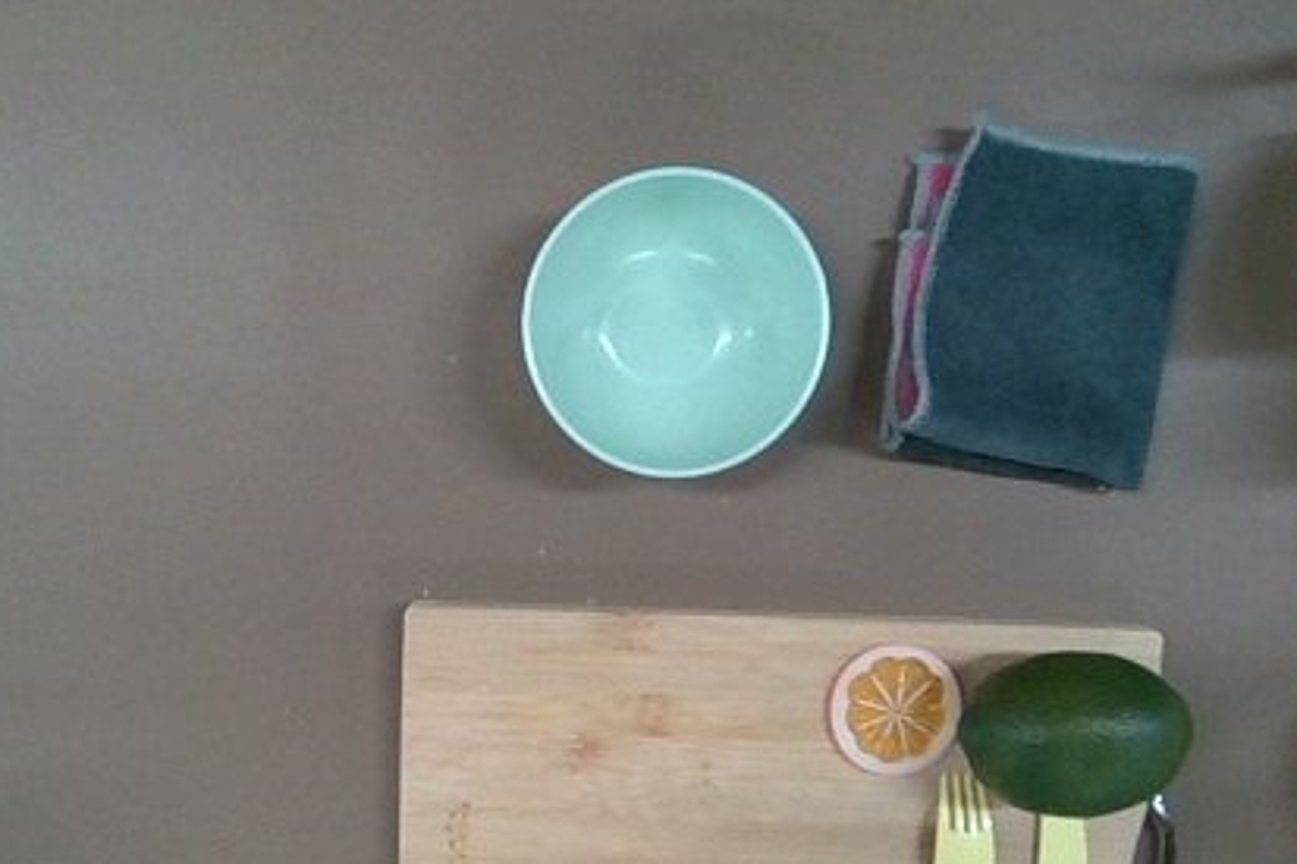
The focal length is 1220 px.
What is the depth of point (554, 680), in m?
0.533
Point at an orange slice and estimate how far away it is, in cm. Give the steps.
Location: (896, 699)
Endpoints: (895, 645), (895, 774)
Size in pixels = 774 - 645 = 129 px
Actual size: about 5.6 cm
Distance = focal length * actual size / size in pixels = 1220 * 5.6 / 129 = 53.0 cm
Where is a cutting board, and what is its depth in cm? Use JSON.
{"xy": [635, 812], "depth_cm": 53.7}
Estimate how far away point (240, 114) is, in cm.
52.4
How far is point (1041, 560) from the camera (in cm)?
53.2
